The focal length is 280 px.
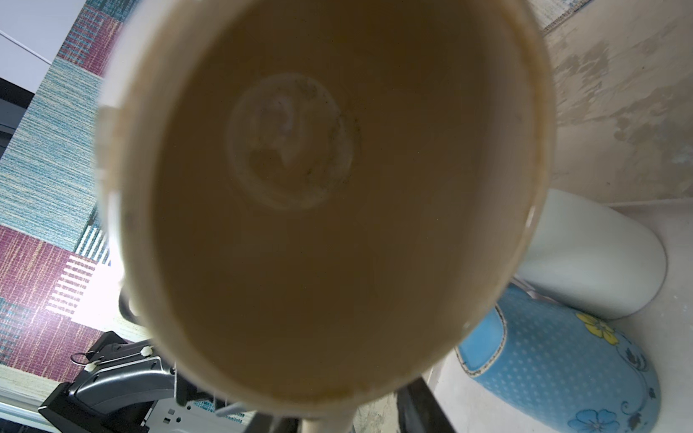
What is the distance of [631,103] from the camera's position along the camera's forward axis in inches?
10.62

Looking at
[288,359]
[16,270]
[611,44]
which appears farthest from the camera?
[16,270]

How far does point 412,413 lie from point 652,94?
353 mm

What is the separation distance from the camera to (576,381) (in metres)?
0.175

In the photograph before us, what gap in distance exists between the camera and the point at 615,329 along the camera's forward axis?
0.206 m

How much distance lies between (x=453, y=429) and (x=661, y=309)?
0.758 ft

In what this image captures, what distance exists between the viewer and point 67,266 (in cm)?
69.5

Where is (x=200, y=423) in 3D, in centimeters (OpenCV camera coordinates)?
(-21.8, 28.9, 42.9)

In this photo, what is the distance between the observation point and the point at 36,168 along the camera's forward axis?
2.234 ft

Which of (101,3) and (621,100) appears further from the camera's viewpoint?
(101,3)

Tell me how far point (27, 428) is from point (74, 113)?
73.2cm

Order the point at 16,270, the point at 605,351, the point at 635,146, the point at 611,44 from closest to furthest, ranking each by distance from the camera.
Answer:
the point at 605,351
the point at 635,146
the point at 611,44
the point at 16,270

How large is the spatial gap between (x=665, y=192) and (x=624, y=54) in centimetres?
17.1

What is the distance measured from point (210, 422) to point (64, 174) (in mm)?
671

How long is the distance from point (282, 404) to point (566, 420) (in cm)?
21.2

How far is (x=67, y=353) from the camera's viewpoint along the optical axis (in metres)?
0.696

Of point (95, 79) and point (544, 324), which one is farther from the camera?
point (95, 79)

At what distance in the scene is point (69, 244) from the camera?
696mm

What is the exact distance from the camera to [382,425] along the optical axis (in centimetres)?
47.4

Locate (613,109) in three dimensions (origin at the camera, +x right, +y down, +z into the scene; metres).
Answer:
(0.274, -0.103, 0.285)

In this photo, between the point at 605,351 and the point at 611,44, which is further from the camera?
the point at 611,44

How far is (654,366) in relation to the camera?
0.186 m

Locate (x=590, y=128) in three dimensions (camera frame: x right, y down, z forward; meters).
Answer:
(0.266, -0.090, 0.304)
